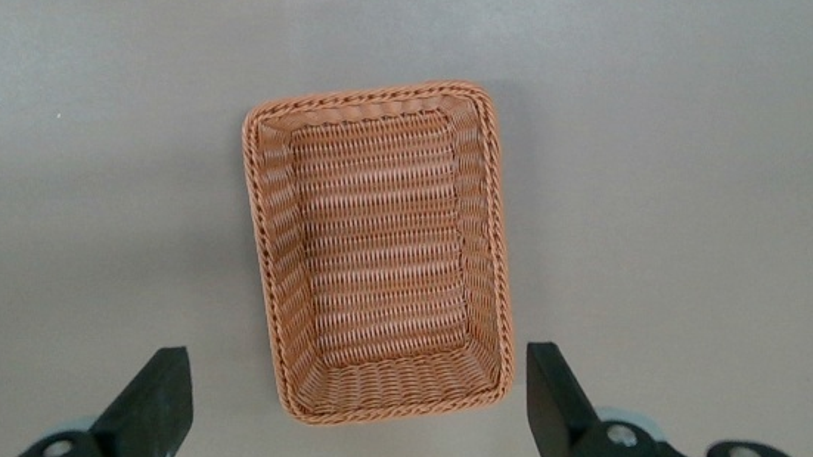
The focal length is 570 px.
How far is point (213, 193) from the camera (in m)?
0.611
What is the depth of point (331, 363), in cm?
64.0
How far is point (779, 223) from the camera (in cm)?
62.5
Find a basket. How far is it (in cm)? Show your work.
Pixel: (381, 255)
Opposite edges: (364, 92), (401, 414)
Apparent size = √((401 − 364)² + (414 − 92)²) = 324 px
Actual size ≈ 32.7 cm
Distance from the camera = focal length × actual size ÷ apparent size = 570 × 32.7 ÷ 324 = 57.5 cm
